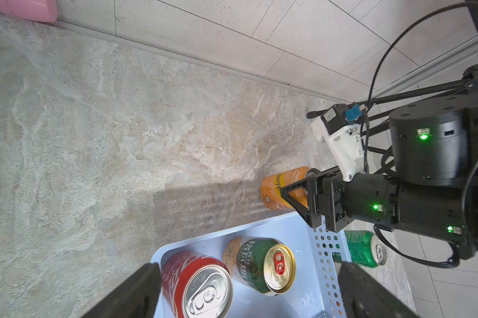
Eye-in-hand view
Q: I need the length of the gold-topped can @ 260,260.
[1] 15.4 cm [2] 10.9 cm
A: 2
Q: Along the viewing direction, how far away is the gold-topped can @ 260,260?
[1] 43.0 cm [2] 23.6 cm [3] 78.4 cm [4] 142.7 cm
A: 2
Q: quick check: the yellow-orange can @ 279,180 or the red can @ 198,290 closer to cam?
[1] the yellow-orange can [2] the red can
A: 2
